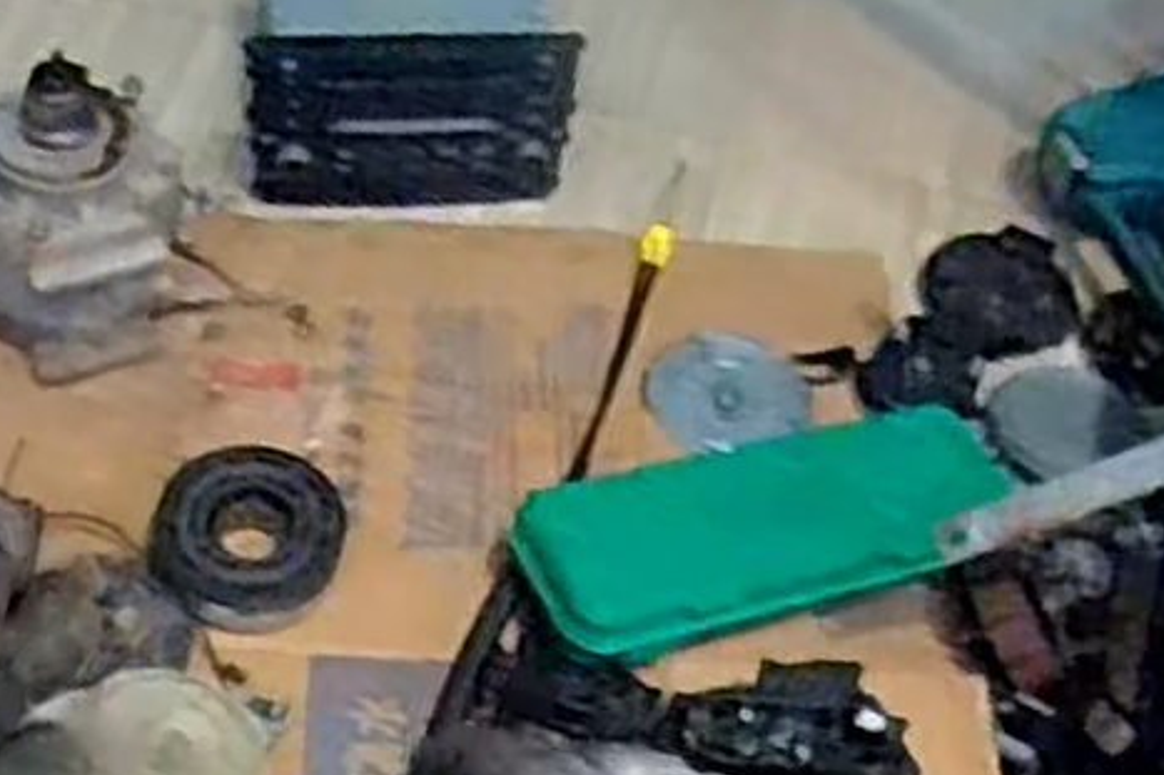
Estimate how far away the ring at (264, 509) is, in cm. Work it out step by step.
Edge pixels: (146, 538), (347, 538)
Physical size: about 11.0 cm
Size in the image = 347 - 146 = 201 px
Focal length: about 1790 px
Distance from the camera = focal length * physical size / size in the image = 1790 * 11.0 / 201 = 98.0 cm
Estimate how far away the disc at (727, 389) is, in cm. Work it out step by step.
Edge pixels: (642, 387), (812, 387)
Physical size: about 10.3 cm
Size in the image = 812 - 642 = 170 px
Distance from the camera = focal length * physical size / size in the image = 1790 * 10.3 / 170 = 108.5 cm
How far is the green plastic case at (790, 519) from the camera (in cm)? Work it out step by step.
Edge pixels: (528, 588), (1014, 476)
Physical size: about 27.6 cm
Size in the image = sqrt((1014 - 528)^2 + (588 - 476)^2) = 499 px
Distance from the camera = focal length * physical size / size in the image = 1790 * 27.6 / 499 = 99.0 cm
